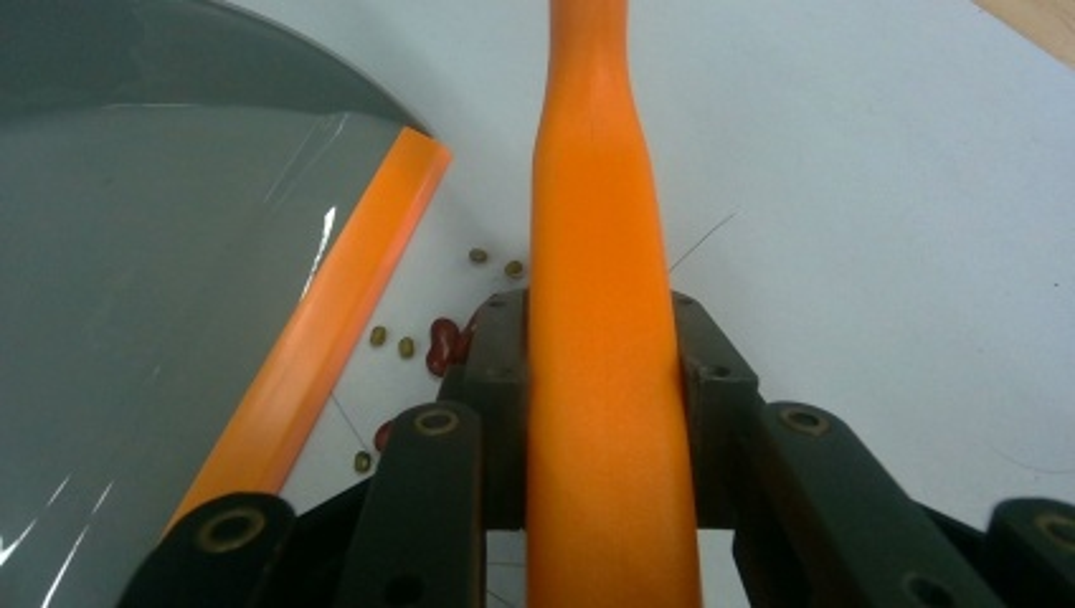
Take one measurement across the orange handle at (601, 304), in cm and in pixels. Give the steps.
Real span ≈ 2.3 cm
Edges: (531, 304), (670, 304)
Span in pixels = 670 - 531 = 139 px
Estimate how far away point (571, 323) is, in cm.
8.7
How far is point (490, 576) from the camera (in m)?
0.118
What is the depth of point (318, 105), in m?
0.180
